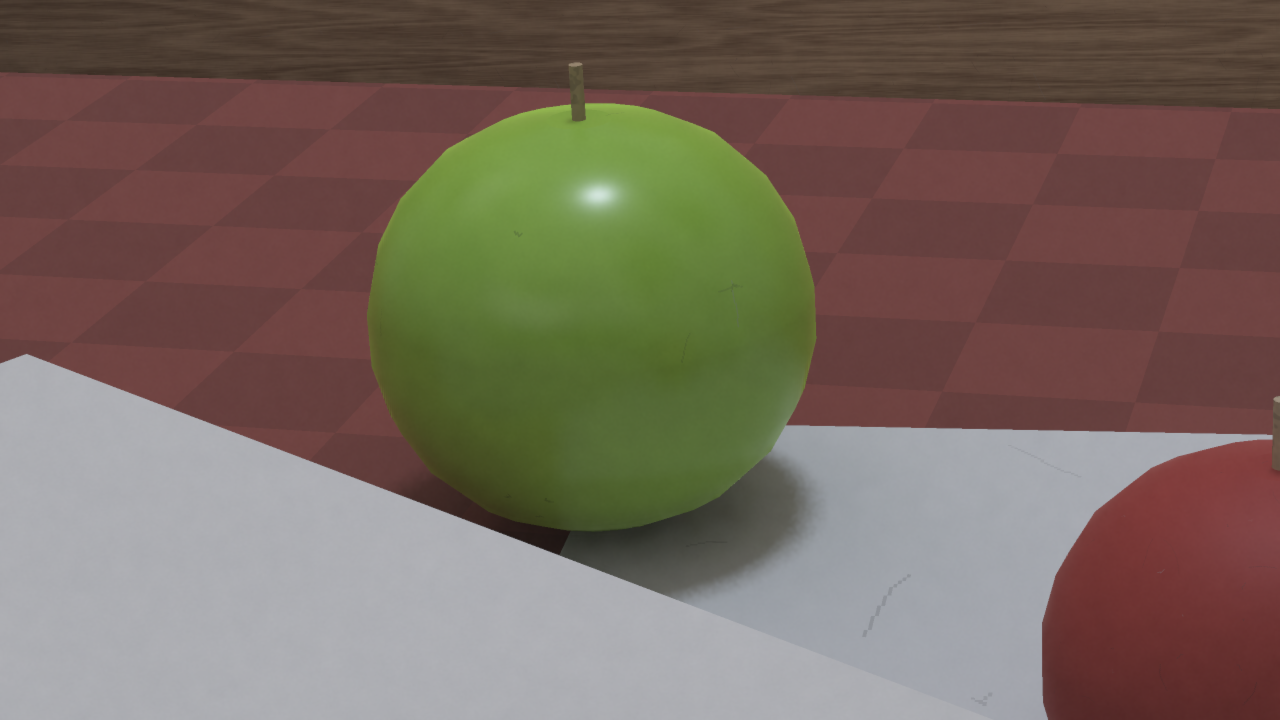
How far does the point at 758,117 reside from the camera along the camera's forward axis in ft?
2.60

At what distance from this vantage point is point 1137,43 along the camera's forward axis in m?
3.15

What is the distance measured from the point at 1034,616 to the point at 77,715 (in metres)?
0.19

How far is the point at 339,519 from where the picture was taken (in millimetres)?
433

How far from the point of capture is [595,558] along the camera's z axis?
0.54 m

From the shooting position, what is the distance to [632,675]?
38.3 cm

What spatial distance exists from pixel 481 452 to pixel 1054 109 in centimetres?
30.8

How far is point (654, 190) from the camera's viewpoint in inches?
20.26

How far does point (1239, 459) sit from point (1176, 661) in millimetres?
35

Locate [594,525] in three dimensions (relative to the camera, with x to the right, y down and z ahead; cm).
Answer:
(-0.8, 3.0, 53.2)

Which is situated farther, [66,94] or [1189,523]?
[66,94]

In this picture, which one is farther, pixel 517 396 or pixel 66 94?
pixel 66 94

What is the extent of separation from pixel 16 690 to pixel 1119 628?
148 mm

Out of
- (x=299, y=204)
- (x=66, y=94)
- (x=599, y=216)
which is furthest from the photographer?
(x=66, y=94)

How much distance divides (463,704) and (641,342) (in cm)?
13.9

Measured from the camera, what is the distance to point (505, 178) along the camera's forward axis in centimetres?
51.9

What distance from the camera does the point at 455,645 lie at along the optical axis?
0.39 meters

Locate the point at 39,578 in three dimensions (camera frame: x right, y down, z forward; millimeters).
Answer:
(-85, 31, 420)

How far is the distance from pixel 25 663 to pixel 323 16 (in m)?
2.91

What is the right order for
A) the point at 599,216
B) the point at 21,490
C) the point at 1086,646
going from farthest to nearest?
1. the point at 599,216
2. the point at 21,490
3. the point at 1086,646

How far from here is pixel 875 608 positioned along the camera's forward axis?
0.51m

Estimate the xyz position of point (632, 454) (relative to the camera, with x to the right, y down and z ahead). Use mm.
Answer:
(-1, 16, 515)

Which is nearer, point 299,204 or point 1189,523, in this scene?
point 1189,523
